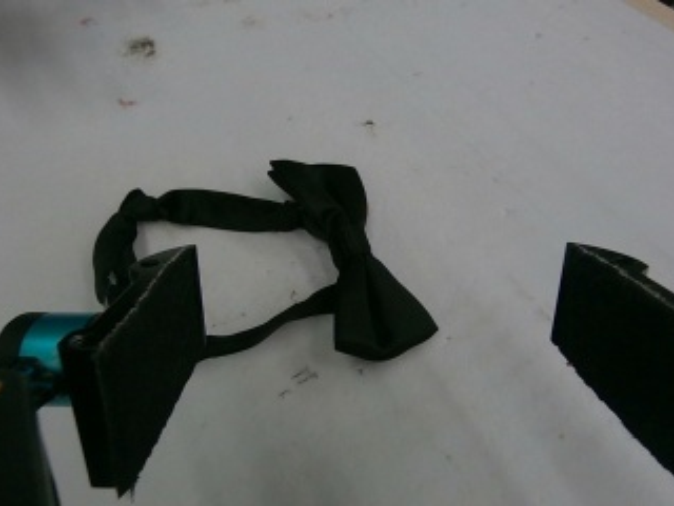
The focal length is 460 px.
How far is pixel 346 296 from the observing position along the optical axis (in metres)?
0.176

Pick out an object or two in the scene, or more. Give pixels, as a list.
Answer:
- black bow tie [348,258]

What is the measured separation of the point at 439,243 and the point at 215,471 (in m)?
0.128

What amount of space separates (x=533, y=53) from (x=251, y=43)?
0.182 metres

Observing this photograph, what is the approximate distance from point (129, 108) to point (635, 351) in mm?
261

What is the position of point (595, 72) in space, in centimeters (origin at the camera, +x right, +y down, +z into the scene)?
(16.0, -11.2, 28.4)

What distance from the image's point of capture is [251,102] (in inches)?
10.22

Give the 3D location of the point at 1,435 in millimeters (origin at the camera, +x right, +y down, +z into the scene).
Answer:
(-38, 21, 51)

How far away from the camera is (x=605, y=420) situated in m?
0.163

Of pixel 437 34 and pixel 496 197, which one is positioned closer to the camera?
pixel 496 197

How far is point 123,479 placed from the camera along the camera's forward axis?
0.219 ft

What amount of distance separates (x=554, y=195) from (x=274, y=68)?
0.176m

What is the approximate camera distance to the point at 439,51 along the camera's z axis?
29.4 cm

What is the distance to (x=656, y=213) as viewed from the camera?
219 millimetres

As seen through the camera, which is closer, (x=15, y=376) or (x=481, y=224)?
(x=15, y=376)

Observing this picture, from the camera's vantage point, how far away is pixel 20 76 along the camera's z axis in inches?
10.51

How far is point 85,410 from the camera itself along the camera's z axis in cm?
6.4

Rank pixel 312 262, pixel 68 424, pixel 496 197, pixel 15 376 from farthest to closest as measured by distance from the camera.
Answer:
pixel 496 197 → pixel 312 262 → pixel 68 424 → pixel 15 376
